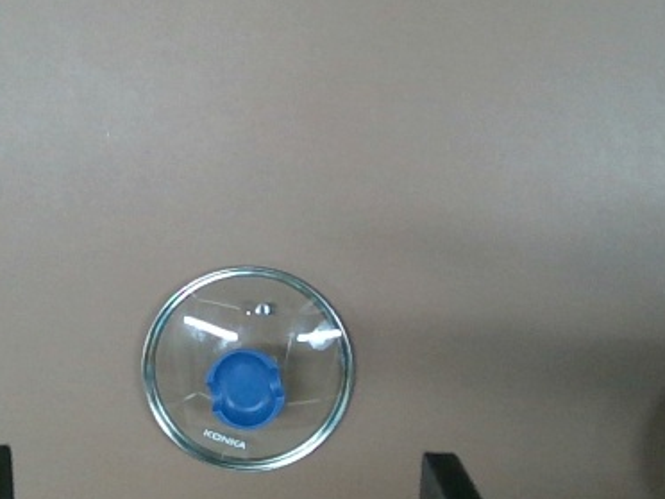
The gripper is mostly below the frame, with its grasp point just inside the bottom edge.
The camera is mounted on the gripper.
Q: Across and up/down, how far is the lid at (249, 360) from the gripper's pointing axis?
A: Right: 0.001m and down: 0.068m.
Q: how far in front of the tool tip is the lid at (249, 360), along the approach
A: Approx. 0.356m.
